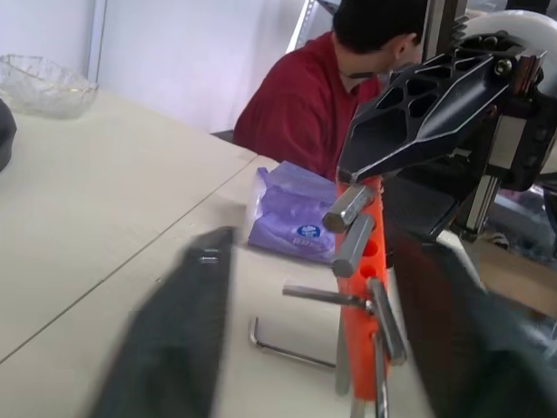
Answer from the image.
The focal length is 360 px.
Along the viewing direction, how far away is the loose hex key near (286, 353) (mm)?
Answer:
251 mm
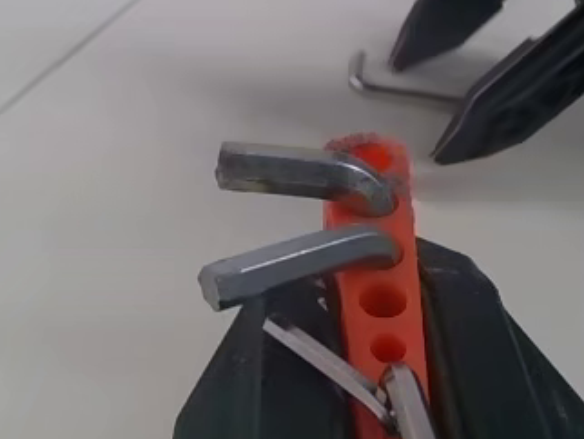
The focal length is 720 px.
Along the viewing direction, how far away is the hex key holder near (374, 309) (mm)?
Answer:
74 mm
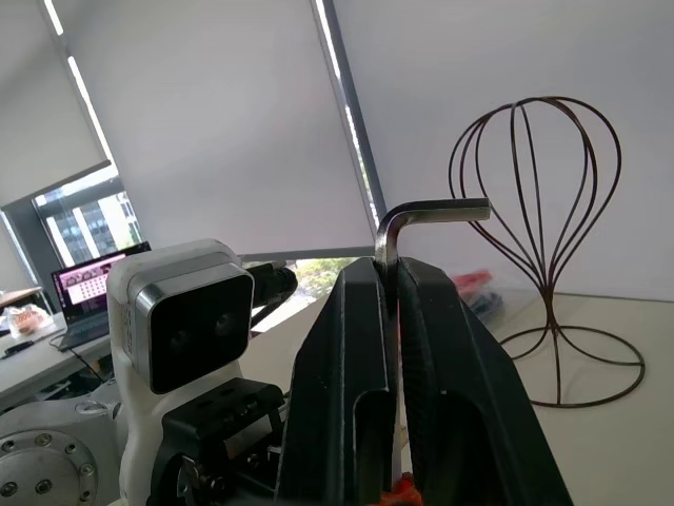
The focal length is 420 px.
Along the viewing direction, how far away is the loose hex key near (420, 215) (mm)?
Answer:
101 mm
